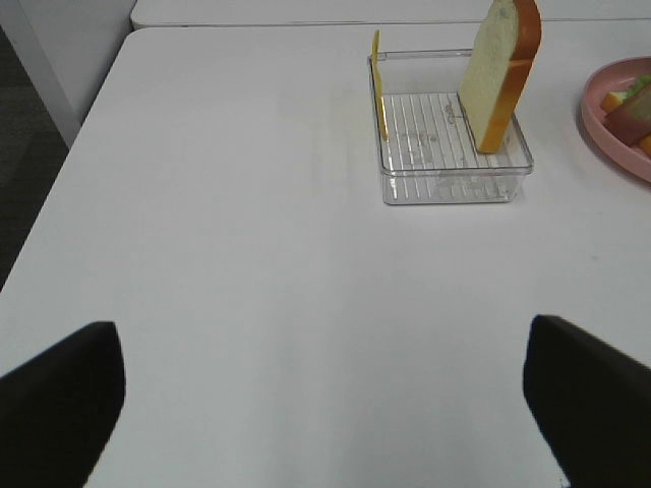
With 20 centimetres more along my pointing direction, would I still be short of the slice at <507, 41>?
Yes.
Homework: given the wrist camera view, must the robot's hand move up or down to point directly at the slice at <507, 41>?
Up.
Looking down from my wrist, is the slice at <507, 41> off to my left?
No.
